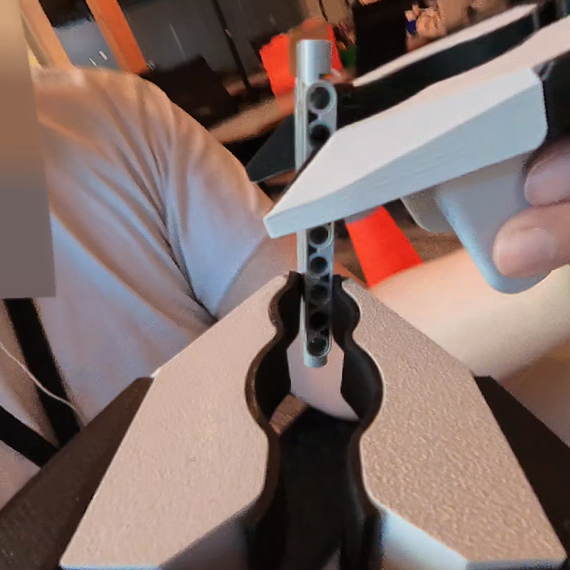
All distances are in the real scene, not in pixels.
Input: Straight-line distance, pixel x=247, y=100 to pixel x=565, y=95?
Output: About 4.271 metres apart.
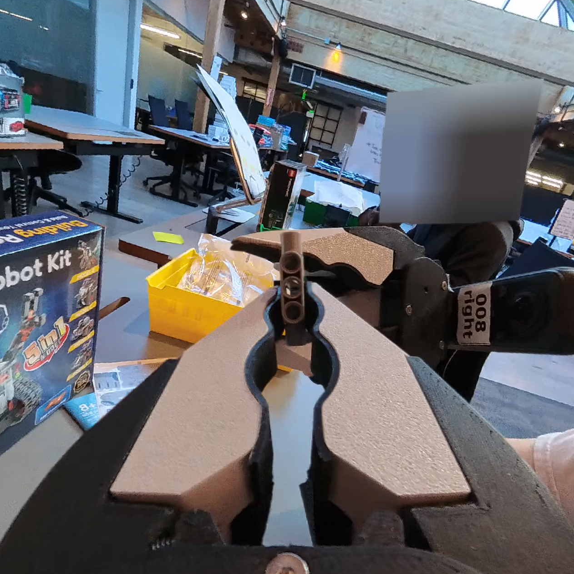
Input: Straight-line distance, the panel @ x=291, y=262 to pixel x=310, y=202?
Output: About 1.694 metres apart.
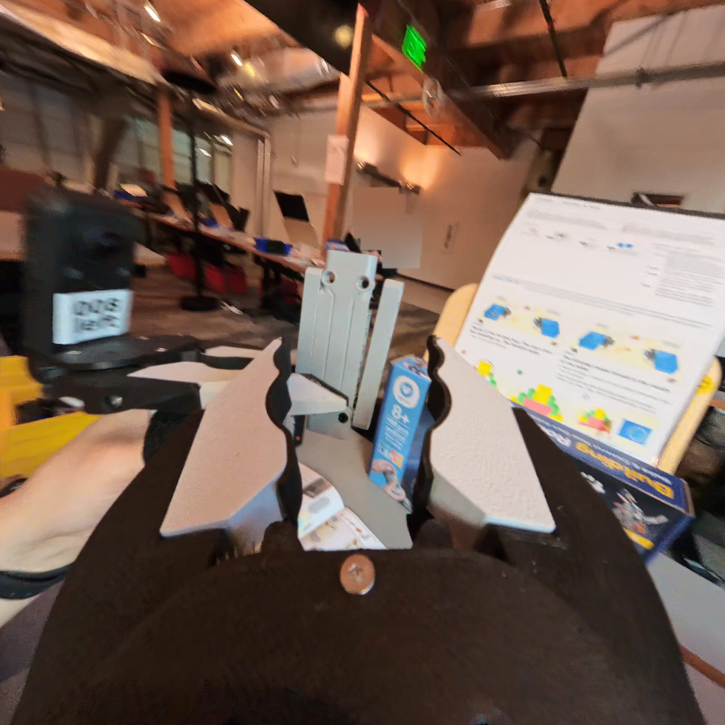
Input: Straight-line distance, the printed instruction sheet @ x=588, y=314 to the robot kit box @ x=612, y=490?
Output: About 0.242 metres apart.
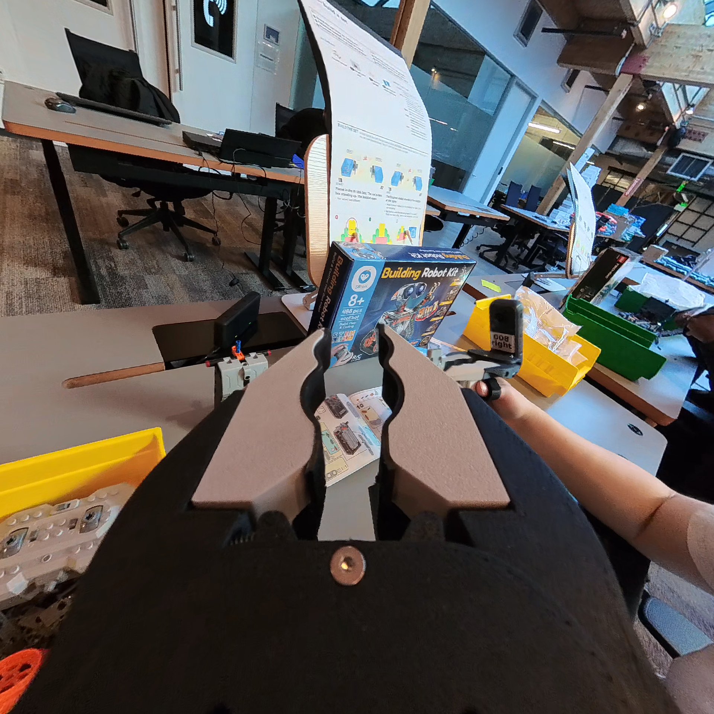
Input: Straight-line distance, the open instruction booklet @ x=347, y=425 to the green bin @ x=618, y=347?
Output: About 0.887 metres apart.
